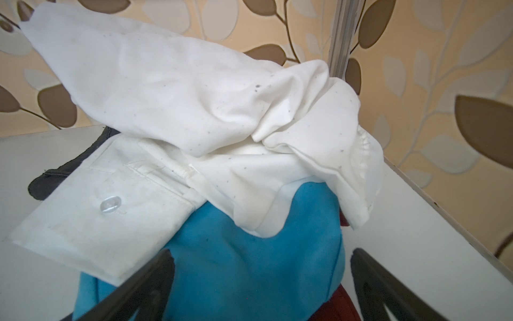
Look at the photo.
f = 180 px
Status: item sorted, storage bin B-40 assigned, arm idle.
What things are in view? There is a pile of white, blue, dark red and black fabric on a white surface, patterned wallpaper behind it, and two dark blurry gripper tips at the bottom edge.
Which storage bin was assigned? The assigned storage bin is B-40.
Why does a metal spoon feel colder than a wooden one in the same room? Metal conducts heat away from your hand faster than wood does.
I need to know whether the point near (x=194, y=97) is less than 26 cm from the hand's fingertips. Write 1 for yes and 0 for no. 1
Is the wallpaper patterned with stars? No, the wallpaper has a leaf pattern.
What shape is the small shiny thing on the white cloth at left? It is a rounded oblong.
